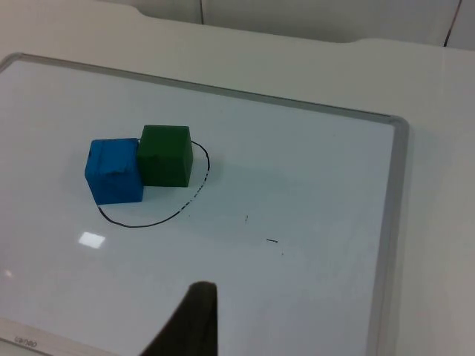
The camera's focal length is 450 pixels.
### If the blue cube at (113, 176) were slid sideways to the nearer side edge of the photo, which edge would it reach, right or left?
Left.

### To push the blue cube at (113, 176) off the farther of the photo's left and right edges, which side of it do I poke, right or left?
Left.

